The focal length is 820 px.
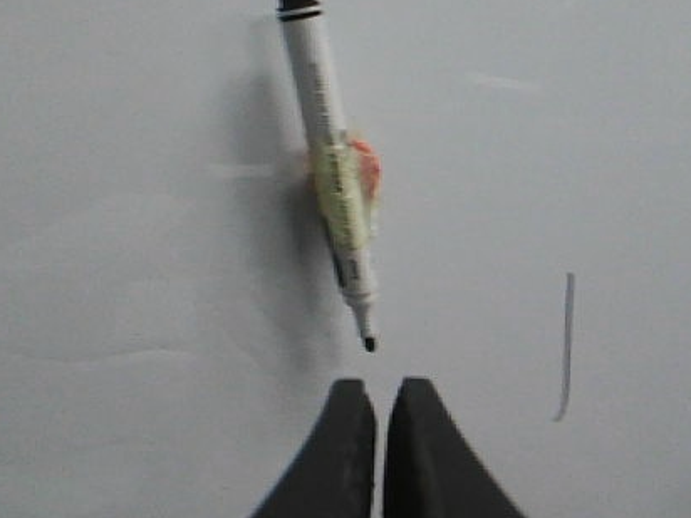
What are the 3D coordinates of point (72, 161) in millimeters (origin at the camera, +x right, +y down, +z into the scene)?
(-87, -31, 268)

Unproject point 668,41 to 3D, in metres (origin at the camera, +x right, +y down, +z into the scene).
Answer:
(0.152, -0.103, 0.379)

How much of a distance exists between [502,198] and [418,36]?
81mm

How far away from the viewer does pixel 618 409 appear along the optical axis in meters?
0.416

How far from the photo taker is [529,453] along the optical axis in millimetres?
393

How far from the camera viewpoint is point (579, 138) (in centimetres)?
36.6

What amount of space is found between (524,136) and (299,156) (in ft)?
0.349

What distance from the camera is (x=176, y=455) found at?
30.8cm

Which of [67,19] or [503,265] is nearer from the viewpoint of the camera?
[67,19]

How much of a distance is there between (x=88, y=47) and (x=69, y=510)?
0.510 ft

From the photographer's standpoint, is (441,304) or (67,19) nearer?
(67,19)

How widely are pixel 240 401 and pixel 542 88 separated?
18.0 centimetres

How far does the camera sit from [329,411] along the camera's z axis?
0.100m

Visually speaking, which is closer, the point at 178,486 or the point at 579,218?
the point at 178,486

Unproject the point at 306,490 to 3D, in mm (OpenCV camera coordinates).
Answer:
(-4, 23, 86)

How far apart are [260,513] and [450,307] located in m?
0.277

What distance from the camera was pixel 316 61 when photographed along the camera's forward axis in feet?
0.925

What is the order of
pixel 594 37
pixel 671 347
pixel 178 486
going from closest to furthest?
pixel 178 486 → pixel 594 37 → pixel 671 347

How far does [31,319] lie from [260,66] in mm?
113

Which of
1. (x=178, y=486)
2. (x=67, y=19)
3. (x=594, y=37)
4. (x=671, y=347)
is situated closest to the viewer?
(x=67, y=19)

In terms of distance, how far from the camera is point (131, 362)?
292mm

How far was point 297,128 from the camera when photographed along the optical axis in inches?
11.80

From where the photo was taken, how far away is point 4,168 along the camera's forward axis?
259mm
